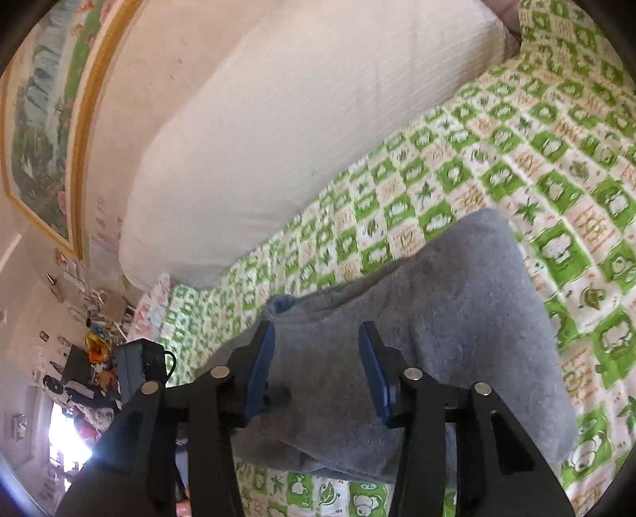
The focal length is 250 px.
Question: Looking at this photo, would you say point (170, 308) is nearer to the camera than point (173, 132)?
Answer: no

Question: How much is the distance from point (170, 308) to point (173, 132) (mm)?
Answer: 502 mm

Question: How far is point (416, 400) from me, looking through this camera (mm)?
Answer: 63 mm

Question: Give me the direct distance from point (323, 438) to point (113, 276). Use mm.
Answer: 1565 mm

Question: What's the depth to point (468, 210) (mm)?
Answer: 200 mm

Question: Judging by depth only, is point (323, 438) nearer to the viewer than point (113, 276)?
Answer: yes

